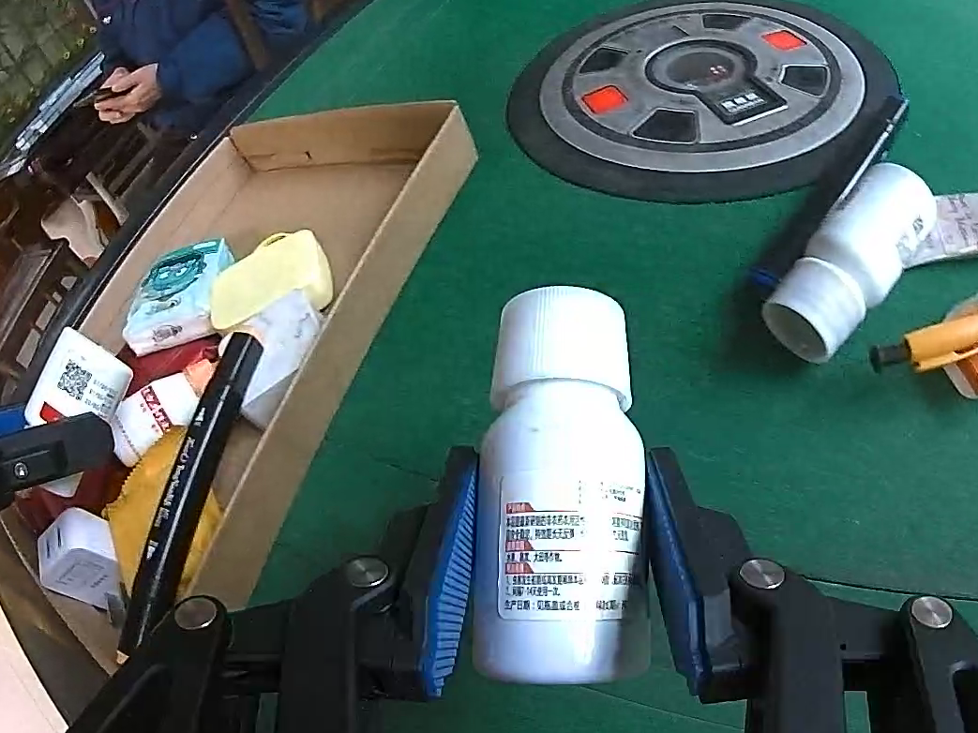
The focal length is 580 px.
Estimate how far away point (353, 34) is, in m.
0.509
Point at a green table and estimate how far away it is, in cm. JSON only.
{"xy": [847, 511], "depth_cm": 15.4}
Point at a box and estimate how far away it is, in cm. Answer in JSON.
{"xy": [378, 136], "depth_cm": 30.9}
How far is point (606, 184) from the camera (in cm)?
26.6
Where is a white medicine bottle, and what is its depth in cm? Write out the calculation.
Position in the image: (561, 408)
Edges: (478, 485), (645, 485)
Apparent size = 645 − 478 = 167 px
Actual size ≈ 3.1 cm
Depth = focal length × actual size ÷ apparent size = 580 × 3.1 ÷ 167 = 10.8 cm
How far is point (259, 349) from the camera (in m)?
0.214
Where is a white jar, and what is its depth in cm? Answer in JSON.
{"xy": [856, 248], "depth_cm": 17.2}
